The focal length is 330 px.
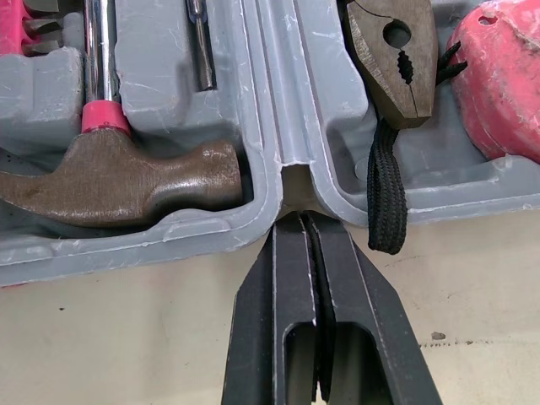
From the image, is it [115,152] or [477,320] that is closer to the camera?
[115,152]

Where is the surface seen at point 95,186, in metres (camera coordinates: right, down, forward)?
(-0.045, -0.004, 0.082)

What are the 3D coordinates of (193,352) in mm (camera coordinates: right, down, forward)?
(-24, 45, 99)

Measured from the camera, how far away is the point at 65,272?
0.077 m

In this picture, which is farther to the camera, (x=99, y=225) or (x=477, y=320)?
(x=477, y=320)

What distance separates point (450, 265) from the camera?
10.8 centimetres

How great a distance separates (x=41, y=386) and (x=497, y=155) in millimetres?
150

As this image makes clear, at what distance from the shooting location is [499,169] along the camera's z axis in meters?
0.084

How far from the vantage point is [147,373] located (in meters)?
0.097

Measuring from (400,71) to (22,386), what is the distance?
143mm

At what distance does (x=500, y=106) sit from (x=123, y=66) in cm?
10.6

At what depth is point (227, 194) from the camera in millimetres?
82

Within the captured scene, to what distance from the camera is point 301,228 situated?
0.277 ft

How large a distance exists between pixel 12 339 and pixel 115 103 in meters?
0.077

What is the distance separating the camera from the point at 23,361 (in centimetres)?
9.5

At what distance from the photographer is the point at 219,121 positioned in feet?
0.297

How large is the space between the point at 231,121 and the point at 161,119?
1.9cm

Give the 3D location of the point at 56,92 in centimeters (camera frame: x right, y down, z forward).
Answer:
(-6.1, -3.1, 9.1)

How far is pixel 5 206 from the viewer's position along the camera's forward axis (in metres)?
0.090

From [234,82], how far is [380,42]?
44mm
